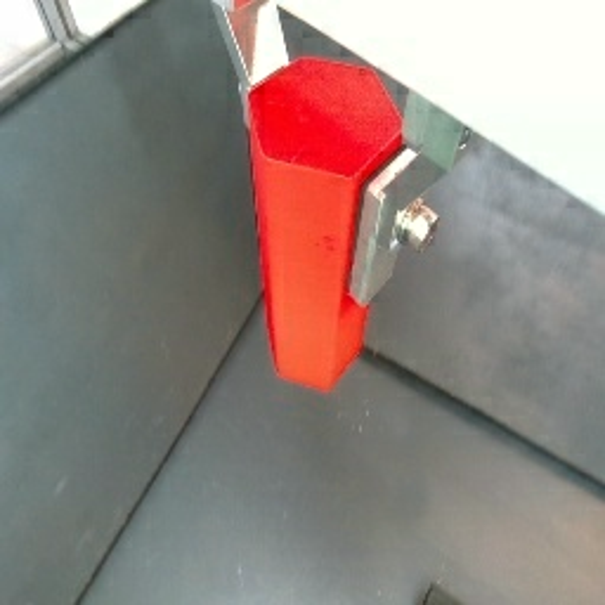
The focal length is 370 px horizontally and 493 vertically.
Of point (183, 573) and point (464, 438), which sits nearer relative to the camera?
point (183, 573)

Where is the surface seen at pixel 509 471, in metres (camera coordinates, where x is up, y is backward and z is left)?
(-0.101, -0.295, -0.172)

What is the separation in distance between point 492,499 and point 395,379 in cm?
10.2

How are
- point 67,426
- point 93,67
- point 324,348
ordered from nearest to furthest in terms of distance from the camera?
point 324,348
point 67,426
point 93,67

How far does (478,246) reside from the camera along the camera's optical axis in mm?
300

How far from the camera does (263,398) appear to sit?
0.330 meters

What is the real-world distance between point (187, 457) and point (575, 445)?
0.308m

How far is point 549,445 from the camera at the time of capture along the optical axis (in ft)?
0.951

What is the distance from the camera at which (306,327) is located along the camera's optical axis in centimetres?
15.3

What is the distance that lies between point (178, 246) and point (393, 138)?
240 millimetres

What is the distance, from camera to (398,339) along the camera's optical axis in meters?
0.328

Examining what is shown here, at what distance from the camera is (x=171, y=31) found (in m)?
0.323

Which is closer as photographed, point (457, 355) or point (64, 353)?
point (64, 353)

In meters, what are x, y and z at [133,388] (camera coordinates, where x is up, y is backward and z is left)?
(-0.049, -0.287, 0.126)

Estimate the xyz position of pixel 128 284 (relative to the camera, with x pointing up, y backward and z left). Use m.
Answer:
(0.012, -0.290, 0.131)

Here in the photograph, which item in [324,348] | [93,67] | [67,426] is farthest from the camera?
[93,67]

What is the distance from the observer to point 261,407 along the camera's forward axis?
326mm

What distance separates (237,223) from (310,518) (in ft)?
0.683

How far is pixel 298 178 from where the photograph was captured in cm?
11.1

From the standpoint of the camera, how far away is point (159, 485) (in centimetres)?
29.8

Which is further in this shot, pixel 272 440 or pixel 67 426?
pixel 272 440

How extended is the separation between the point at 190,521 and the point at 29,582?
0.338 ft

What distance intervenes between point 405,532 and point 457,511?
0.043 m
